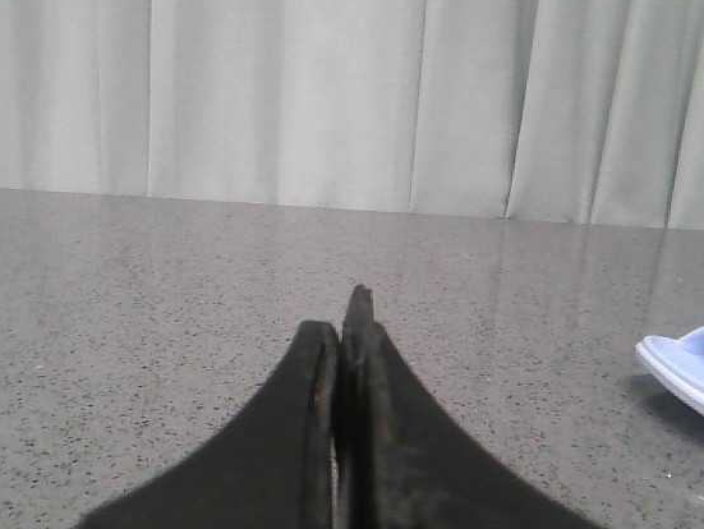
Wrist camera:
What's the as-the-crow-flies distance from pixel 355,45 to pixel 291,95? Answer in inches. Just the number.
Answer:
4
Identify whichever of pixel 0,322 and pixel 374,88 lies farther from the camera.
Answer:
pixel 374,88
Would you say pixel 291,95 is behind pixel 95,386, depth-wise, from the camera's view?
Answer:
Yes.
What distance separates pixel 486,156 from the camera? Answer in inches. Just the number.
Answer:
29
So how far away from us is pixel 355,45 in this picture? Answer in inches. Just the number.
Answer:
28
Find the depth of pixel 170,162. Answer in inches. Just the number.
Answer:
30
